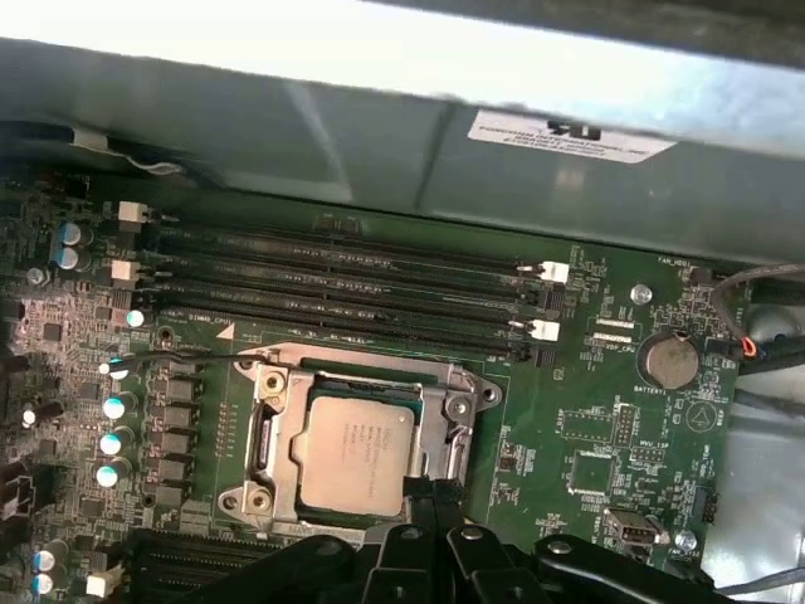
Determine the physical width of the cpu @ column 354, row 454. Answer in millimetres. 44 mm
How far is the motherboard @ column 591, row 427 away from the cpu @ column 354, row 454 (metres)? 0.095 m
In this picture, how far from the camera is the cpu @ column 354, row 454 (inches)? 7.4 in
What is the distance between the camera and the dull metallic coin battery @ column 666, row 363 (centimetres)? 19.1 cm
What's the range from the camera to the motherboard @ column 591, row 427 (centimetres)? 19.8 cm
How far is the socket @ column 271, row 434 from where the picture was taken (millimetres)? 190 mm
